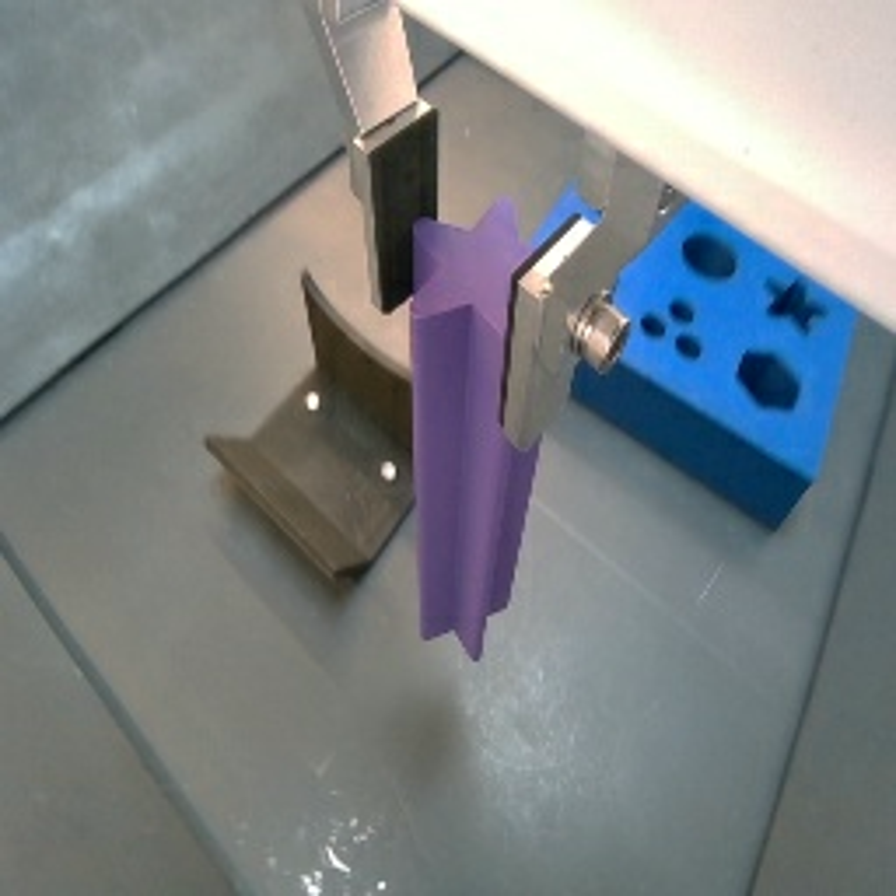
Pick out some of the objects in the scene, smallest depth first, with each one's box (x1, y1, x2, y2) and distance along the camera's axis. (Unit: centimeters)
1. blue block with holes: [574, 203, 854, 528], 37.6 cm
2. black plastic bracket: [206, 273, 413, 578], 38.8 cm

